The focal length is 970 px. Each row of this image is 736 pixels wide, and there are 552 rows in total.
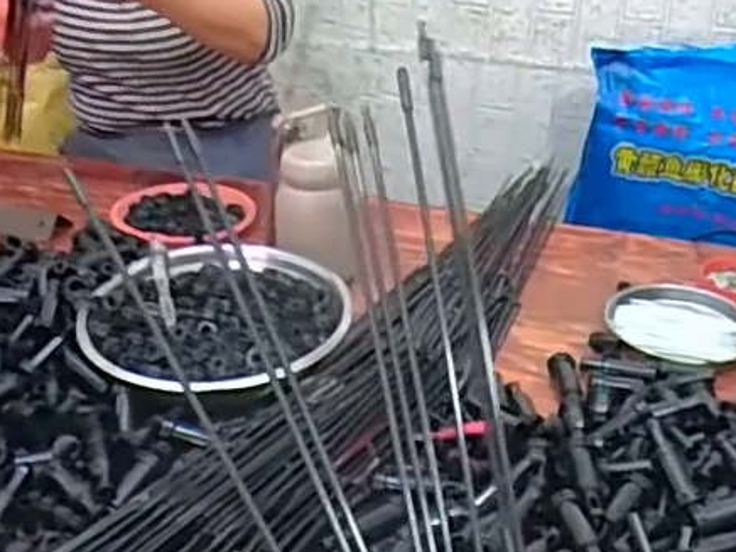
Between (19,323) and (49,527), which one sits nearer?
(49,527)

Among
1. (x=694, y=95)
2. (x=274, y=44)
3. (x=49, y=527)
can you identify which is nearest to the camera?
(x=49, y=527)

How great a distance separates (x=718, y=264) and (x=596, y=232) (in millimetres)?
144

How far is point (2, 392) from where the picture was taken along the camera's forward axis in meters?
0.757

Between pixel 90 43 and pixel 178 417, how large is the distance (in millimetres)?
885

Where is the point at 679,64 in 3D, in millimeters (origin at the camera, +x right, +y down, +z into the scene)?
(536, -363, 1668)

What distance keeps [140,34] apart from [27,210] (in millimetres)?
414

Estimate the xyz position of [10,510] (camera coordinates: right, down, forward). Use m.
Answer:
(-0.247, 0.162, 0.667)

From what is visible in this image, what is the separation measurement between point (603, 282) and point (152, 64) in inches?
32.54

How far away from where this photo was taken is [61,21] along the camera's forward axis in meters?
1.418

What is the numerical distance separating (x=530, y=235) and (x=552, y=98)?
973mm

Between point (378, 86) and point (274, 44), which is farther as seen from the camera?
point (378, 86)

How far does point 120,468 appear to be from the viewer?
0.697 m

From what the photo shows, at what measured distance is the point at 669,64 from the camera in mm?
1682

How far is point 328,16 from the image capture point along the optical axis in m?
2.104

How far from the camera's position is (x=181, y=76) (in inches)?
58.91

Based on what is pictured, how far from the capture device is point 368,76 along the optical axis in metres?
2.163

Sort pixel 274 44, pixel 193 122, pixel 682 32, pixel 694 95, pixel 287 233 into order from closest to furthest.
pixel 287 233
pixel 274 44
pixel 193 122
pixel 694 95
pixel 682 32

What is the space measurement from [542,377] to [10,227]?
667 millimetres

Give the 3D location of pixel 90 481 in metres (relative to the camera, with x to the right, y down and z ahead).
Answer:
(-0.197, 0.146, 0.686)

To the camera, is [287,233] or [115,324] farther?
[287,233]

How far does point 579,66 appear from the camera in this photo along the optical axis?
196.7 cm

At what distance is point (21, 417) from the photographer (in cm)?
73.2
